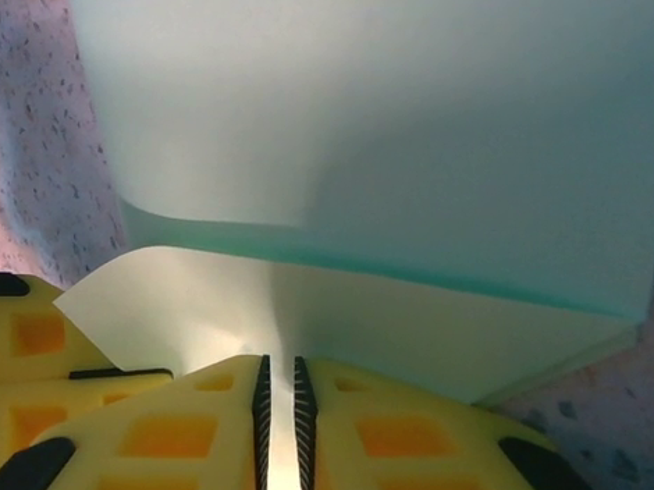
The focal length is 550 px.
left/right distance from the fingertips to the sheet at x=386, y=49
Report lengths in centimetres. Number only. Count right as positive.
+1.2
